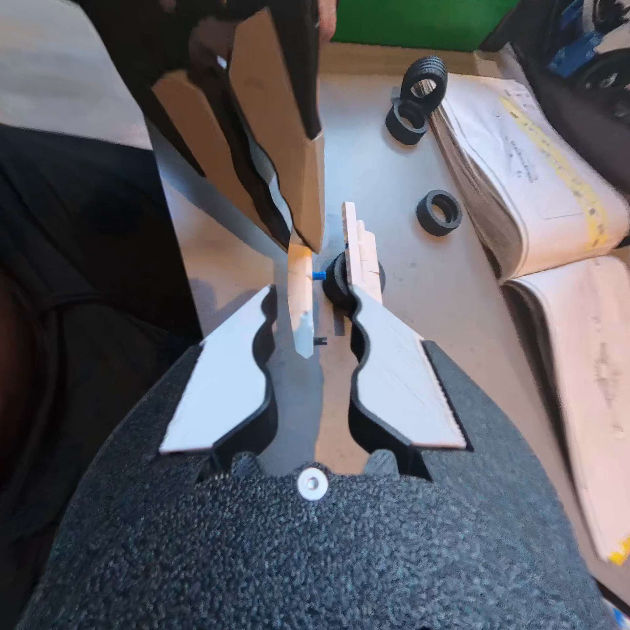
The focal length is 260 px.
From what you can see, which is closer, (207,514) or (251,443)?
(207,514)

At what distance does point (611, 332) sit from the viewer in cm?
29.0

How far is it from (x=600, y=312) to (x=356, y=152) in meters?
0.313

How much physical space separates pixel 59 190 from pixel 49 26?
1229mm

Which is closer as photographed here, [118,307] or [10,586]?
[10,586]

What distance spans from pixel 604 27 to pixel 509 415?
0.460m

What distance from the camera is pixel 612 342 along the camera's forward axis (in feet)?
0.943

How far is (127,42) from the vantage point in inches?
4.20

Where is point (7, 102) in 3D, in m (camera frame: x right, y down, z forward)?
(-0.917, -0.634, 0.787)

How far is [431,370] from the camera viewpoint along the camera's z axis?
83mm

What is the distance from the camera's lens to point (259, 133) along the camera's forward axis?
0.382 ft

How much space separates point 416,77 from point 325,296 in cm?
23.6

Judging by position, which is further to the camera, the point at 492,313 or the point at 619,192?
the point at 619,192

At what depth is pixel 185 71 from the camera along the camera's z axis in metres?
0.111

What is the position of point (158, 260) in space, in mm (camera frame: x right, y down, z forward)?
(-180, -63, 304)

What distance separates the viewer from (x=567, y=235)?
262 mm

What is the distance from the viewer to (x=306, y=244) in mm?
162
